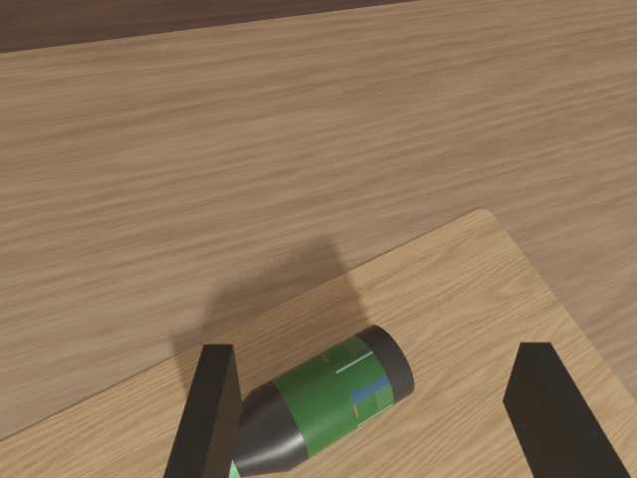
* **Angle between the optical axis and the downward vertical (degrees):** 28 deg
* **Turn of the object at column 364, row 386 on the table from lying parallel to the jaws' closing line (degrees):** 29 deg
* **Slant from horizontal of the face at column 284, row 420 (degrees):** 0 deg
